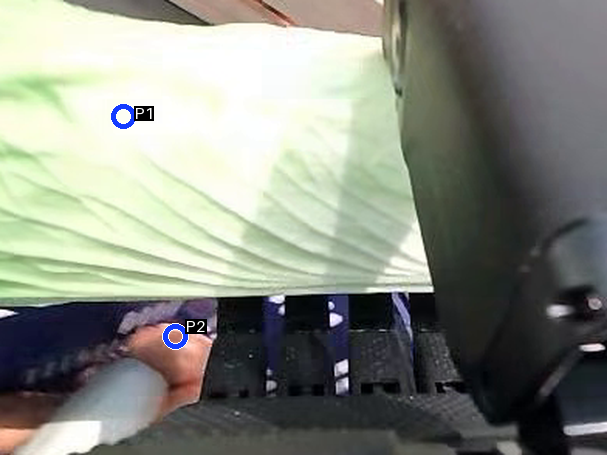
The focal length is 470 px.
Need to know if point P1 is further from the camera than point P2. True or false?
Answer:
False.
